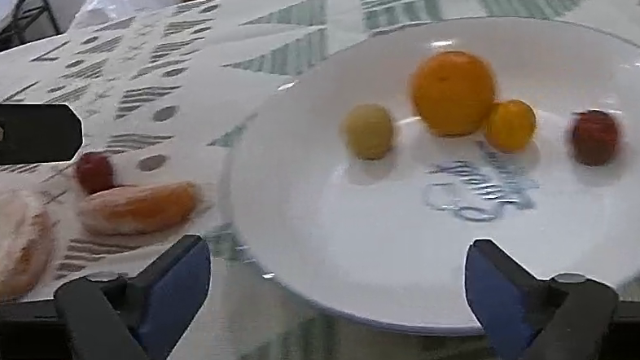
<question>Drawing a vertical line through the peeled pink-orange segment, how many of the small orange fruit @ 510,125 and the peeled pink-orange segment lie strictly to its right in the picture: one or none?</question>
<answer>one</answer>
<question>For a vector drawn from the yellow-green fruit @ 370,129 to the dark red fruit @ 593,136 in image coordinates, does its horizontal component point left or right?</question>
<answer>right</answer>
<question>Would someone who claims the dark red fruit @ 593,136 lies left of the image centre be mistaken?</question>
<answer>yes</answer>
<question>If a gripper meant to grasp the leftmost of the small orange fruit @ 510,125 or the peeled pink-orange segment in the image slipped onto the other one, which did it end up grasping?</question>
<answer>the small orange fruit</answer>
